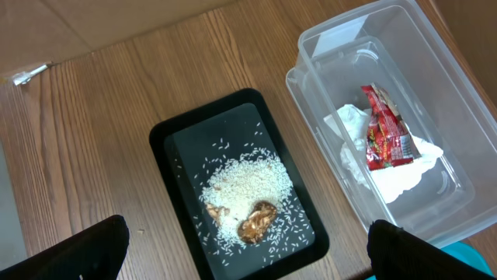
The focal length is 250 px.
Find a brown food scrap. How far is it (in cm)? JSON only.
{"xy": [252, 229], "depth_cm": 38.0}
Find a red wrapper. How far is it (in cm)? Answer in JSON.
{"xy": [390, 148], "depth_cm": 35.9}
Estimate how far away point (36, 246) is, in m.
0.381
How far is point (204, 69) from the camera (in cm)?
44.2
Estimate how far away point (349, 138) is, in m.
0.329
